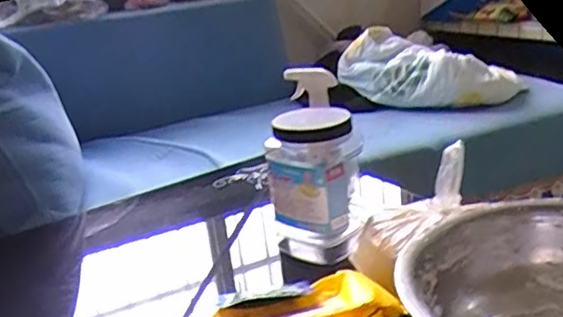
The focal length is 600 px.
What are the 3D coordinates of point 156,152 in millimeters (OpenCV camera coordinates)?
(-315, -14, 1498)

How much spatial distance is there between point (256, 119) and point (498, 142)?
780 millimetres

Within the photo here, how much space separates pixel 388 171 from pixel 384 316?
0.963m

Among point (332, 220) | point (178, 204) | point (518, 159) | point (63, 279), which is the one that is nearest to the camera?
point (332, 220)

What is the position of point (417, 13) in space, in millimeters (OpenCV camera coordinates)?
(585, -620, 2572)

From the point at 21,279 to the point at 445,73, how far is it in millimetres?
1214

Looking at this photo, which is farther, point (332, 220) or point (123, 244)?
point (123, 244)

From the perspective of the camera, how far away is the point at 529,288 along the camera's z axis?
0.716 meters

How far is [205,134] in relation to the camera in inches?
76.45

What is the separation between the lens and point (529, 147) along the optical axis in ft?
5.196

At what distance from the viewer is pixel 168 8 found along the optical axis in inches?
80.46

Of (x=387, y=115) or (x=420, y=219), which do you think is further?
(x=387, y=115)

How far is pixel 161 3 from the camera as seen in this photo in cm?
201.3

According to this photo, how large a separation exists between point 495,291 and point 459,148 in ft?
0.603

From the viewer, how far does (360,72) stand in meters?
1.823

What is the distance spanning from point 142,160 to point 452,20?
1510 mm

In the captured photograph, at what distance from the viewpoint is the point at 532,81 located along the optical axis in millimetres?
1827

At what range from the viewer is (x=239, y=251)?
113.56 inches

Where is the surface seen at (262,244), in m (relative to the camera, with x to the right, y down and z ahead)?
(-0.094, 0.423, 2.932)

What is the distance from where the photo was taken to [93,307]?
2.769 m

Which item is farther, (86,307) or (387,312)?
(86,307)

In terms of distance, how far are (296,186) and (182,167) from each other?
2.486 ft

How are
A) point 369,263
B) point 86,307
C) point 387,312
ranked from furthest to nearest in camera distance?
point 86,307 > point 369,263 > point 387,312
